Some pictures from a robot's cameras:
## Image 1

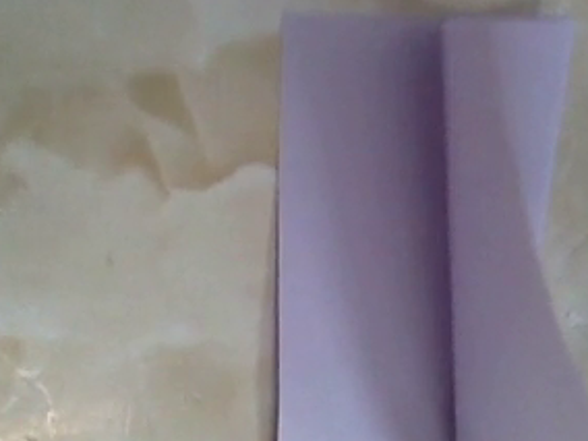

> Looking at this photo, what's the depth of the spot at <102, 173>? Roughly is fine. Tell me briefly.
The camera is 5 in from the spot at <102, 173>.
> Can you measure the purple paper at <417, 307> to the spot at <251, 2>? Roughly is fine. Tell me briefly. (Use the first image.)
That's roughly 4 in.
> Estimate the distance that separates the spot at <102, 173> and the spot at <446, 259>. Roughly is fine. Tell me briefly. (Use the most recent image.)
About 4 in.
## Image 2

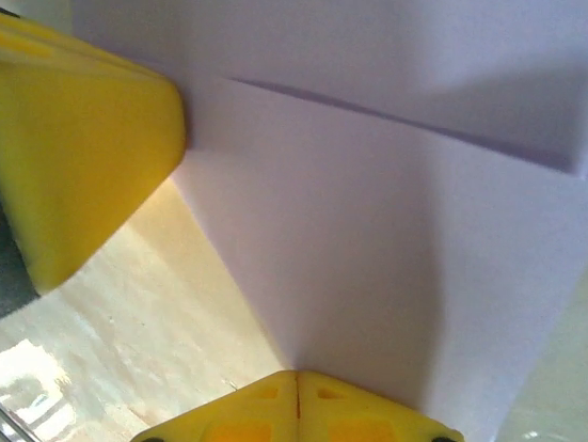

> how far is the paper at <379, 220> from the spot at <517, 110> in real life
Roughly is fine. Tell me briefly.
That's roughly 1 in.
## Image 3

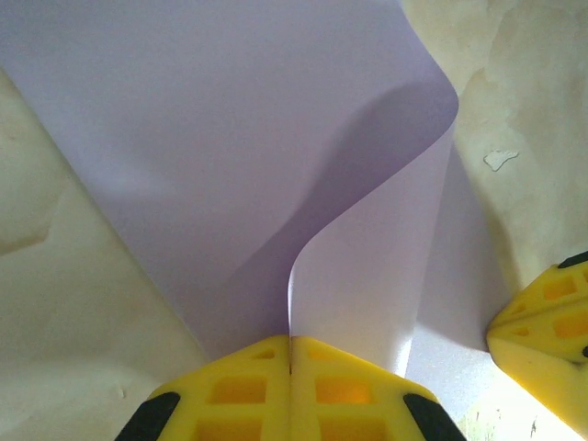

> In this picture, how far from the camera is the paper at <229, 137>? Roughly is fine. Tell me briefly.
Approximately 3 in.
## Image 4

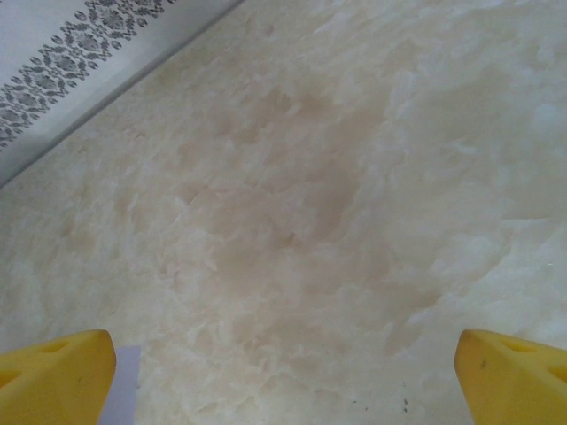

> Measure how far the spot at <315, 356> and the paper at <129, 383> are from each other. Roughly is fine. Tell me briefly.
That's roughly 8 in.
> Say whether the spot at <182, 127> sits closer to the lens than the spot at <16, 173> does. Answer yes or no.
yes
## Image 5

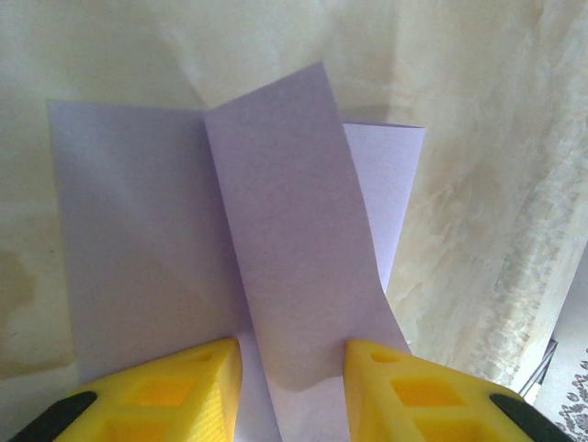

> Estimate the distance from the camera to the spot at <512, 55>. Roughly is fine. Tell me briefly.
I'd estimate 6 in.
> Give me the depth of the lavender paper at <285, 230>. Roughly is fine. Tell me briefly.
Approximately 3 in.
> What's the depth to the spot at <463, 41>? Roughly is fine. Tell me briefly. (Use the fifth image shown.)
Its depth is about 5 in.
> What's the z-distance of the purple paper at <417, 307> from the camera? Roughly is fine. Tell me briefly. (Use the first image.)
It's 8 in away.
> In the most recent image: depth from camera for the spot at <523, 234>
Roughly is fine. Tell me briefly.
10 in or so.
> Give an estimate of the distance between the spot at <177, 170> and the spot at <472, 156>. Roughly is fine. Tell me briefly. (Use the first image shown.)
~3 in
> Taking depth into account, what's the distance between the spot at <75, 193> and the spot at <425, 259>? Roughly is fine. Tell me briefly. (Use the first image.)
About 4 in, straight-line.
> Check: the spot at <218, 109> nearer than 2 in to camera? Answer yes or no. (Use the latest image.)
no
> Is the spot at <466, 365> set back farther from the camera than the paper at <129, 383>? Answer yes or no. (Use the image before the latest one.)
no
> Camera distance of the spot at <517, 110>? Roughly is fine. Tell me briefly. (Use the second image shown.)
It's 2 in away.
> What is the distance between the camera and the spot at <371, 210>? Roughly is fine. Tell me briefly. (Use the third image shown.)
Estimated at 4 in.
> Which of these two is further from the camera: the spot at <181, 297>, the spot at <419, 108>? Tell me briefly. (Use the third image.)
It would be the spot at <419, 108>.
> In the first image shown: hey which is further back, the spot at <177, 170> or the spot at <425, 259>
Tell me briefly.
It would be the spot at <425, 259>.
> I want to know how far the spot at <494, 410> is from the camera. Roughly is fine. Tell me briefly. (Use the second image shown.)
Roughly 3 in from the viewpoint.
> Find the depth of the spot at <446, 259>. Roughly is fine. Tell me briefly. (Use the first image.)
8 in.
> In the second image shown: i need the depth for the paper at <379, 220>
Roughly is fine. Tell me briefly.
Roughly 3 in from the viewpoint.
